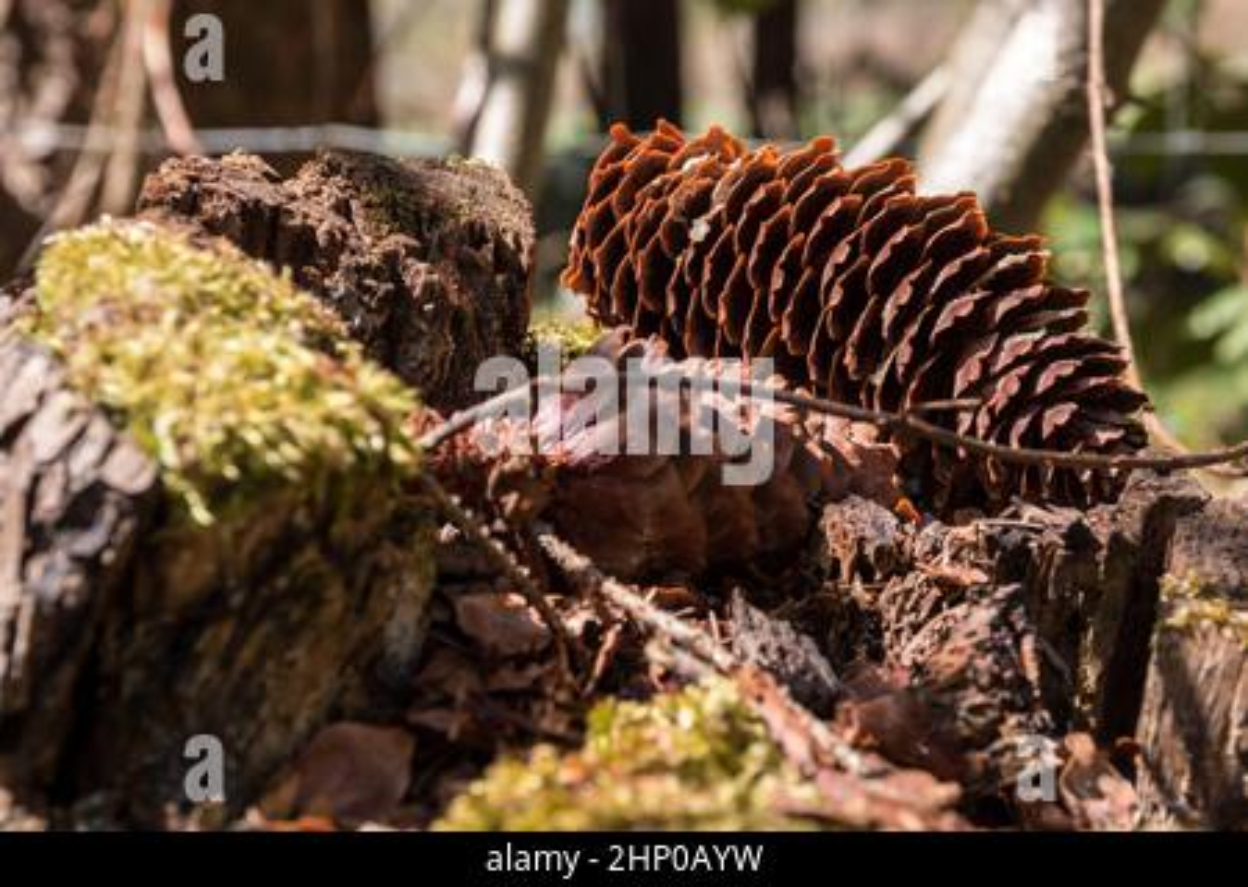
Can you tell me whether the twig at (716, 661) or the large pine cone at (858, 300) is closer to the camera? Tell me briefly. The twig is closest.
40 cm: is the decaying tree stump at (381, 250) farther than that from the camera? Yes.
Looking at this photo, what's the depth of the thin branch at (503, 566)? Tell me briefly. The depth is 42.1 cm.
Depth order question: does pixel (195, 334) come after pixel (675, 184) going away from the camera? No.
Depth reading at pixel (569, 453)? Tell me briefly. 45.3 cm, roughly.
